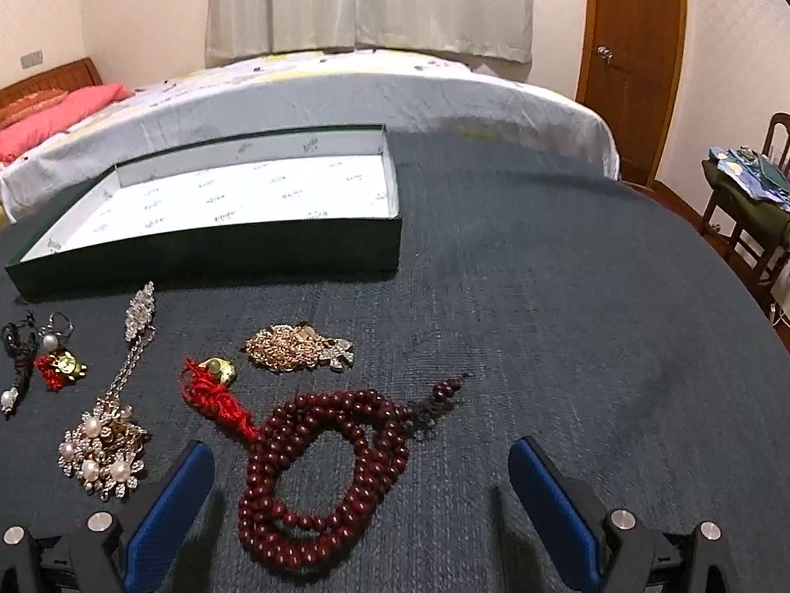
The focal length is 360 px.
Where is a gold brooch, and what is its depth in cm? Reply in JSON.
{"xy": [279, 347], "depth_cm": 16.4}
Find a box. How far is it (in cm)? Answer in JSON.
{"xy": [292, 202], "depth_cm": 27.2}
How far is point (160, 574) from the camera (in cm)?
6.6
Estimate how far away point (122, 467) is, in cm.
12.0
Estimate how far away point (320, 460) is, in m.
0.13
